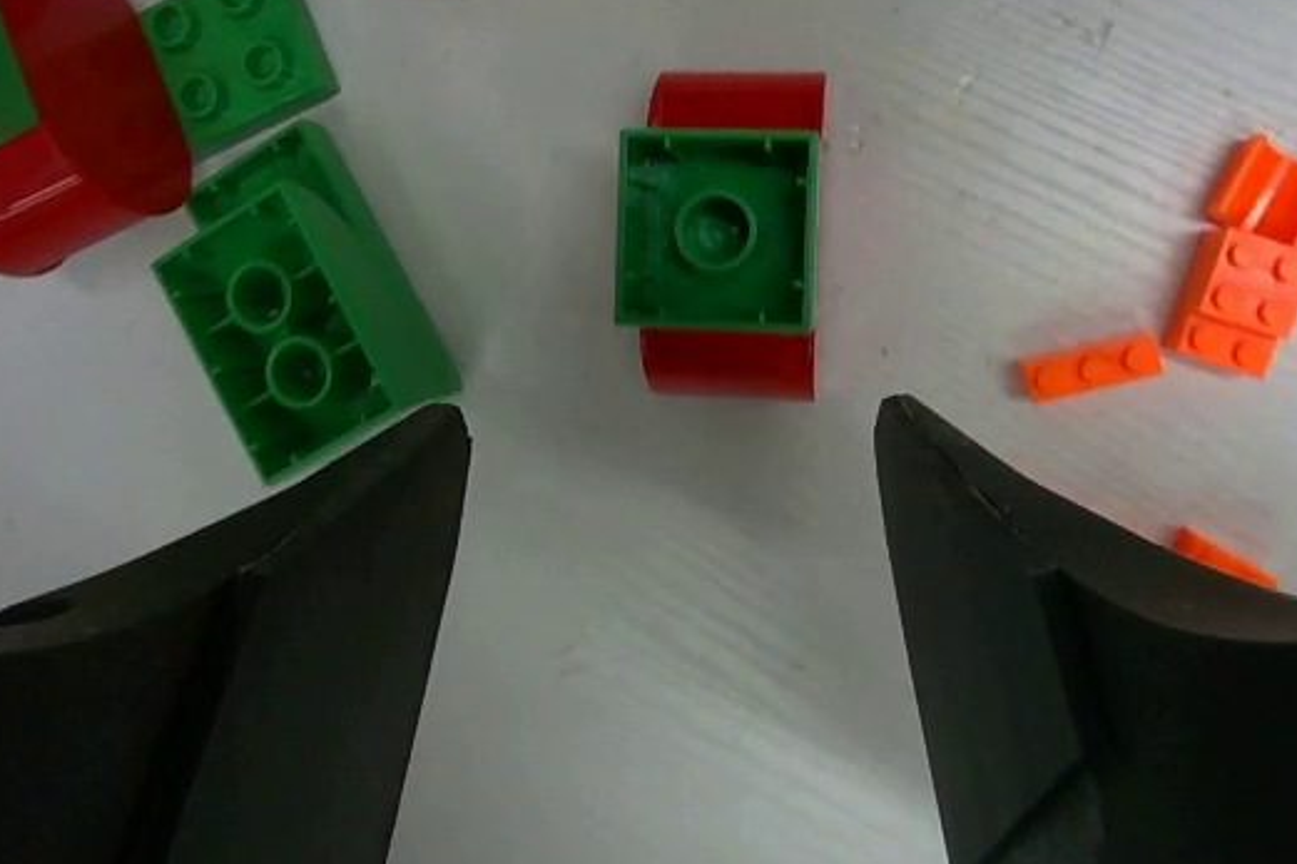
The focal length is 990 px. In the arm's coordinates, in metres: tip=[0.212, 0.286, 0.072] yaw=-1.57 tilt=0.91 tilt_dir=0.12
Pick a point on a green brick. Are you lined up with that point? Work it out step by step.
Green brick: at (718, 205)
Going straight down, the gripper lands at: (708, 399)
Offset right in the image ≈ 0.007 m
Offset up in the image ≈ 0.033 m
Image right, in the arm's axes = (cos(yaw), sin(yaw)) = (cos(-1.57), sin(-1.57)) = (0.001, -1.000)
Image up, in the arm's axes = (-sin(yaw), cos(yaw)) = (1.000, 0.001)
Move = offset right × image right + offset up × image up = 0.007 × (0.001, -1.000) + 0.033 × (1.000, 0.001) = (0.033, -0.007) m
Goal = tip + move = (0.212, 0.286) + (0.033, -0.007) = (0.245, 0.279) m
Length of the move = √(0.033² + (-0.007)²) = 0.034 m
Lined up (within 0.02 m)? 0.034 ≥ 0.02, so no
